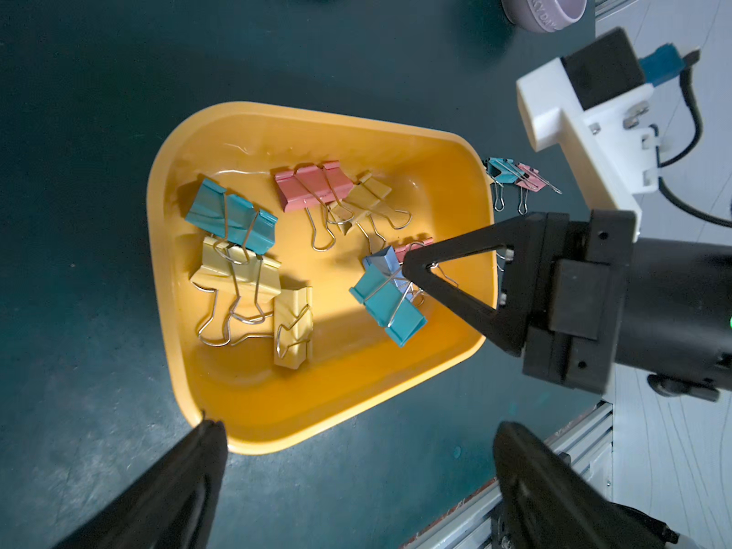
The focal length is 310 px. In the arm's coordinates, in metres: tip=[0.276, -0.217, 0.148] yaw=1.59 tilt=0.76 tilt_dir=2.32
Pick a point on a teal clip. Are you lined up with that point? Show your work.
Teal clip: pixel (387, 304)
Where the gripper would land, going straight down: (244, 349)
Offset right in the picture ≈ 0.074 m
Offset up in the picture ≈ 0.028 m
Picture right, in the arm's axes = (cos(yaw), sin(yaw)) = (cos(1.59), sin(1.59)) = (-0.019, 1.000)
Picture up, in the arm's axes = (-sin(yaw), cos(yaw)) = (-1.000, -0.019)
Move = offset right × picture right + offset up × picture up = 0.074 × (-0.019, 1.000) + 0.028 × (-1.000, -0.019) = (-0.029, 0.073) m
Target = tip + move = (0.276, -0.217) + (-0.029, 0.073) = (0.247, -0.144) m
Length of the move = √((-0.029)² + 0.073²) = 0.079 m
Lined up (within 0.02 m)? 0.079 ≥ 0.02, so no
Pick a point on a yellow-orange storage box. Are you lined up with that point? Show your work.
Yellow-orange storage box: pixel (321, 408)
Where the gripper would land, going straight down: (244, 349)
Offset right in the picture ≈ 0.030 m
Offset up in the picture ≈ -0.028 m
Picture right, in the arm's axes = (cos(yaw), sin(yaw)) = (cos(1.59), sin(1.59)) = (-0.019, 1.000)
Picture up, in the arm's axes = (-sin(yaw), cos(yaw)) = (-1.000, -0.019)
Move = offset right × picture right + offset up × picture up = 0.030 × (-0.019, 1.000) + (-0.028) × (-1.000, -0.019) = (0.027, 0.031) m
Target = tip + move = (0.276, -0.217) + (0.027, 0.031) = (0.303, -0.186) m
Length of the move = √(0.027² + 0.031²) = 0.041 m
Lined up (within 0.02 m)? 0.041 ≥ 0.02, so no
